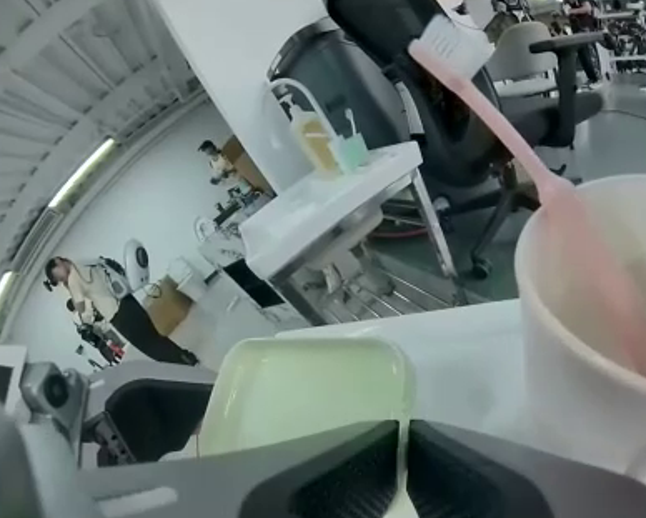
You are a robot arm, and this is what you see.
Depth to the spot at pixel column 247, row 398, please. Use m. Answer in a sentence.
From where the picture was taken, the spot at pixel column 247, row 398 is about 0.143m away.
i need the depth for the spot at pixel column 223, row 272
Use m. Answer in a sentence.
The z-distance from the camera to the spot at pixel column 223, row 272 is 1.769m.
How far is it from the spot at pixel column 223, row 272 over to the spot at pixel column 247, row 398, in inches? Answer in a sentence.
The 3D distance between the spot at pixel column 223, row 272 and the spot at pixel column 247, row 398 comes to 68.6in.
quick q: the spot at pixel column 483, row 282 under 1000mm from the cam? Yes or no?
yes
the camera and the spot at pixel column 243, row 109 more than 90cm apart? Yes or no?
yes
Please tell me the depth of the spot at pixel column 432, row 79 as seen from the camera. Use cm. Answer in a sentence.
The camera is separated from the spot at pixel column 432, row 79 by 52.5cm.
